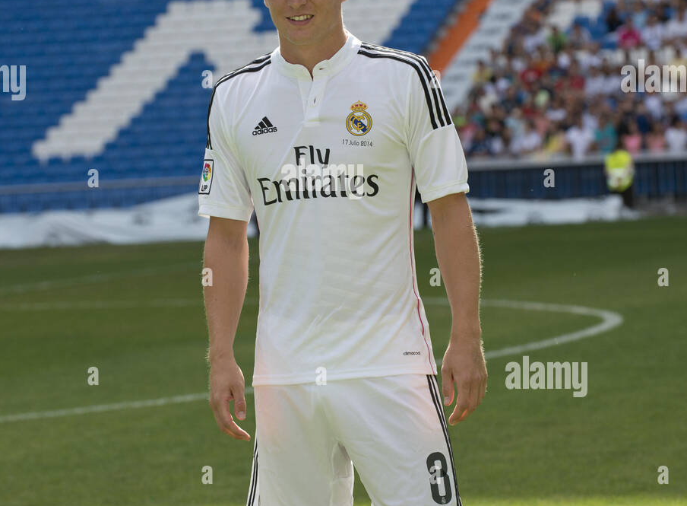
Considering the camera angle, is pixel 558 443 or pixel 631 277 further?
pixel 631 277

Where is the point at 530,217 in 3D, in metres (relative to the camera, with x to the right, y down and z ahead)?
(3.07, -0.57, 22.53)

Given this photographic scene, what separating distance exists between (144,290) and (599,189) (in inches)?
382

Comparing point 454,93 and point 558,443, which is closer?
point 558,443

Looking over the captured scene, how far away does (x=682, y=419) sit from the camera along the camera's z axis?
8.09 metres

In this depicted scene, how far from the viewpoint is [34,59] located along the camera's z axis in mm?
30180

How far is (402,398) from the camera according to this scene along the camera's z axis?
3648 millimetres

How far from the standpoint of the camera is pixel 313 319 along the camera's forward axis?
3703 mm

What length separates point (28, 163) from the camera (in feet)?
92.6

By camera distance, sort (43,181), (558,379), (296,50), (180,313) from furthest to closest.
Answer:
1. (43,181)
2. (180,313)
3. (558,379)
4. (296,50)

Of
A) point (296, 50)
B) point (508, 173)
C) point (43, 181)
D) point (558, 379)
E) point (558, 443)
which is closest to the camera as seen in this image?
point (296, 50)

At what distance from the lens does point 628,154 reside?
22.2m

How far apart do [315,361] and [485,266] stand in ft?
42.2

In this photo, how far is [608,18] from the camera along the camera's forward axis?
1009 inches

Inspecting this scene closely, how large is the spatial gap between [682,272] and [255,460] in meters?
11.7

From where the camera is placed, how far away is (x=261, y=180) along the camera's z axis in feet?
12.4

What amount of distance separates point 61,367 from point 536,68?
54.1 feet

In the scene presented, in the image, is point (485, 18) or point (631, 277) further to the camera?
point (485, 18)

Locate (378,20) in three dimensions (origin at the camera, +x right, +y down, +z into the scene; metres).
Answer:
(0.75, -4.94, 29.12)

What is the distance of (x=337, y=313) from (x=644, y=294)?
33.1 ft

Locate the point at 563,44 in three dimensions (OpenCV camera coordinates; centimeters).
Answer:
(414, -391, 2575)

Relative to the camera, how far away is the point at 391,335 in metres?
3.67

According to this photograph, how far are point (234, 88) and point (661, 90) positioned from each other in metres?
21.3
